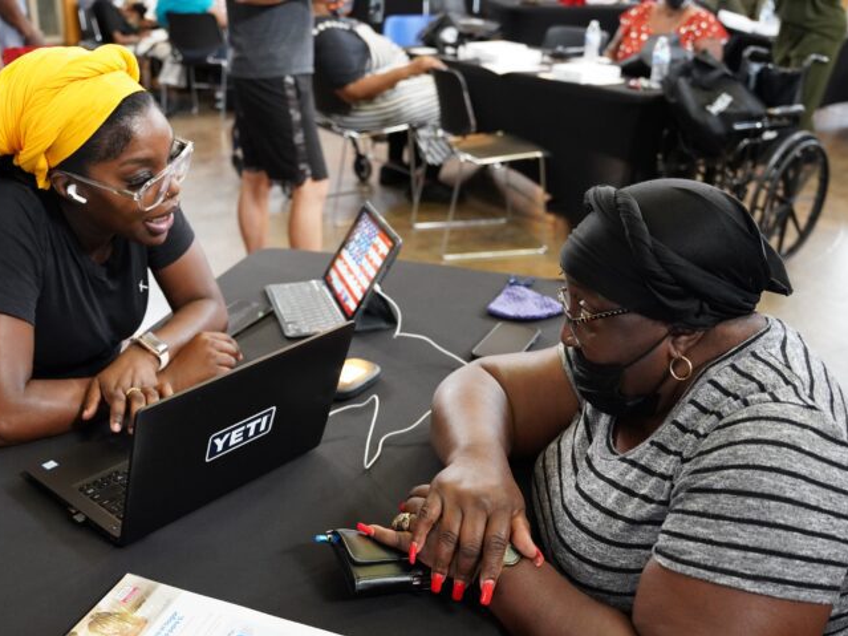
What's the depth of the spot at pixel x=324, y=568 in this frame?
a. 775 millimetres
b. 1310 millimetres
b.
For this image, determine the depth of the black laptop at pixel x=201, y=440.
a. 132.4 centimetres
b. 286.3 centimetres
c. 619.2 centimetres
a.
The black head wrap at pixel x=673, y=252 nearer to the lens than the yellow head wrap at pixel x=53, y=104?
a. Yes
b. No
a.
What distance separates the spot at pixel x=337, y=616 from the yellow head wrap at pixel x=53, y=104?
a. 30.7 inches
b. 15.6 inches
a.
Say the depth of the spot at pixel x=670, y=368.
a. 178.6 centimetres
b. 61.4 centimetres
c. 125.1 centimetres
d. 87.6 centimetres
c.
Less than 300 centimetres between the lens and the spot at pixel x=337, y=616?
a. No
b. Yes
b.
